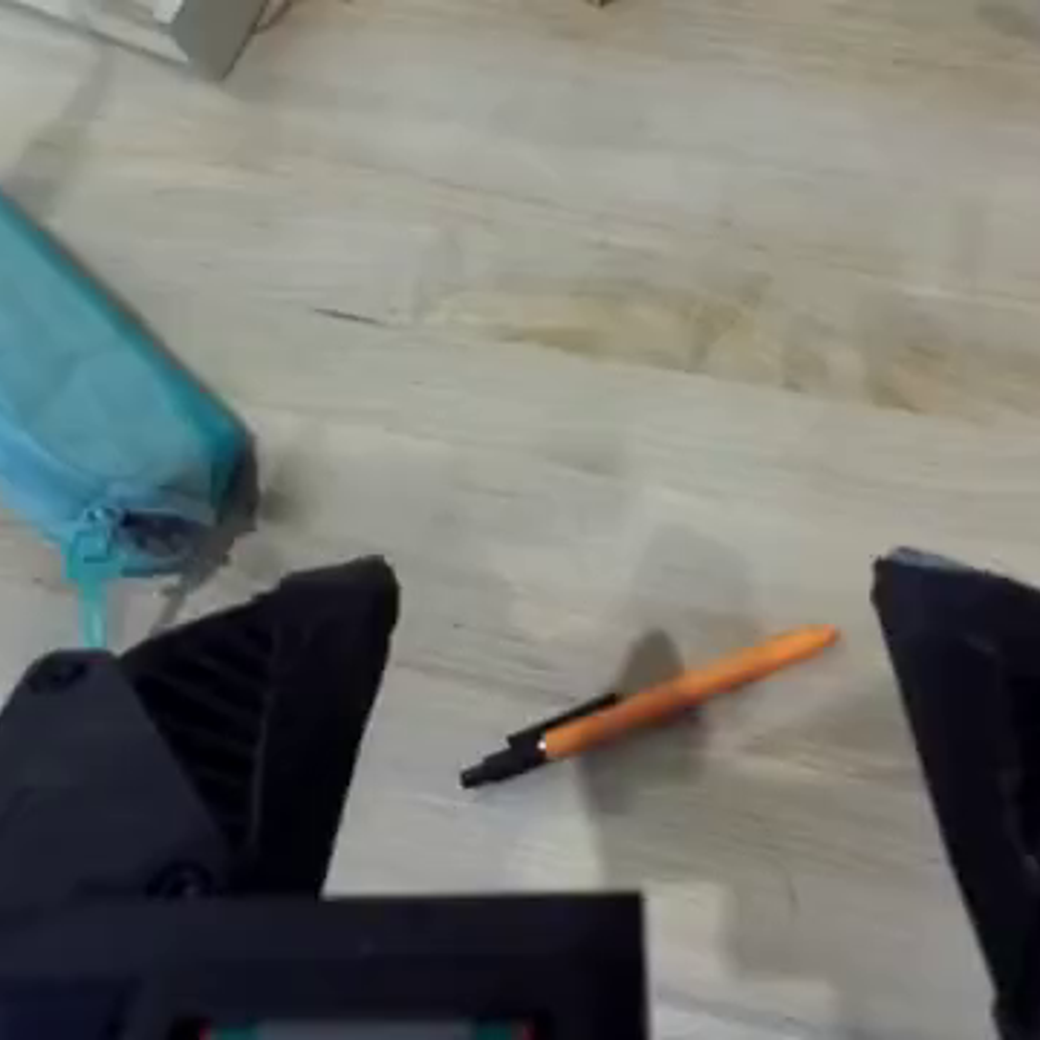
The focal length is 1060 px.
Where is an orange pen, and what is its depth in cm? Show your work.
Location: (611, 717)
Edges: (464, 774), (836, 631)
Size in the image = √((836 - 464)² + (774 - 631)²) = 399 px
True size ≈ 14.4 cm
Distance = focal length × true size / size in the image = 1060 × 14.4 / 399 = 38.3 cm
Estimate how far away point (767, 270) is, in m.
0.417
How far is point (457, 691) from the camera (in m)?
0.399
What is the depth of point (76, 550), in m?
0.363
